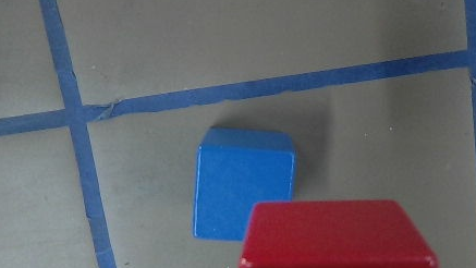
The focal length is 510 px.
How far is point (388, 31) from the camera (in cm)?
29.4
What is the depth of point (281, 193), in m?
0.26
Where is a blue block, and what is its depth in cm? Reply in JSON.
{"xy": [244, 168], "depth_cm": 25.3}
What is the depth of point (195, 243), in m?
0.31
